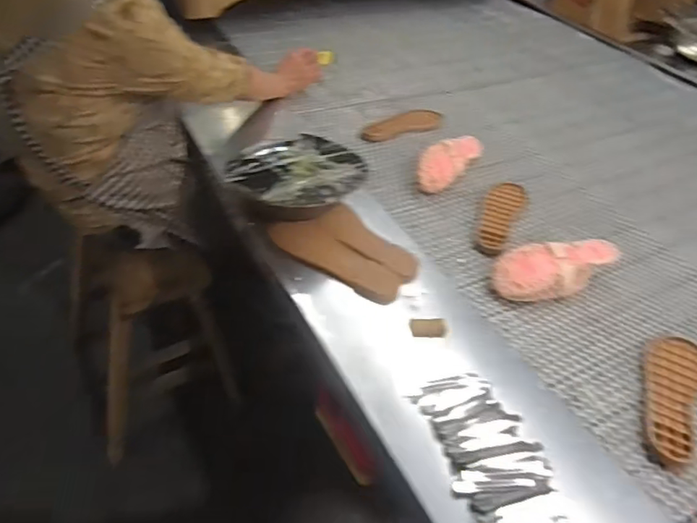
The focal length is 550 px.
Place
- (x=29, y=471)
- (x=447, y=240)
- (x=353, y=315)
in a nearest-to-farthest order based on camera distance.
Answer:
(x=353, y=315) < (x=447, y=240) < (x=29, y=471)

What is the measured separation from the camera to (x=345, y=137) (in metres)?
1.17

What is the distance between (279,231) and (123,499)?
89.4cm

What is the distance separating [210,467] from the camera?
1.44 meters

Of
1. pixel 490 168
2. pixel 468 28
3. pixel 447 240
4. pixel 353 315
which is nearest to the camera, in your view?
pixel 353 315

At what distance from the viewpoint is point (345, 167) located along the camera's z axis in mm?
918

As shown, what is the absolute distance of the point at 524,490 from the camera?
2.175 feet

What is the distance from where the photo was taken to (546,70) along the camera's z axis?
1412 mm

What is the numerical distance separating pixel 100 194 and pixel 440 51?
102.8cm

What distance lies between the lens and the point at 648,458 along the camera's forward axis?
742 millimetres

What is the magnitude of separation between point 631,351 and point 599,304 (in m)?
0.09

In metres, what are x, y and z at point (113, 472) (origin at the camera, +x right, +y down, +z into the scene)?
(-0.569, 0.498, 1.352)

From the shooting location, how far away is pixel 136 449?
1372 mm

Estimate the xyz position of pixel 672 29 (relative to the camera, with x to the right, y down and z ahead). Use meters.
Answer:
(0.938, -0.685, 1.602)

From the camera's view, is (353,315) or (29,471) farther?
(29,471)

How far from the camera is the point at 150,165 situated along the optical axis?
986 mm

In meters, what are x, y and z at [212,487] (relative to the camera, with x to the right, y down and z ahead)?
(-0.351, 0.559, 1.446)

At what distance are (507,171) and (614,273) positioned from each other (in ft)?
0.92

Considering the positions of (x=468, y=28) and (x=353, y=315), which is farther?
(x=468, y=28)

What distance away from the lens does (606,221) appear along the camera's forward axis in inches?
41.99

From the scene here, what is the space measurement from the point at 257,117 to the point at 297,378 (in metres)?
0.70

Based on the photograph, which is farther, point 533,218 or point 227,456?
point 227,456

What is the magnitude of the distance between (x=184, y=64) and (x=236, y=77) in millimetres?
142
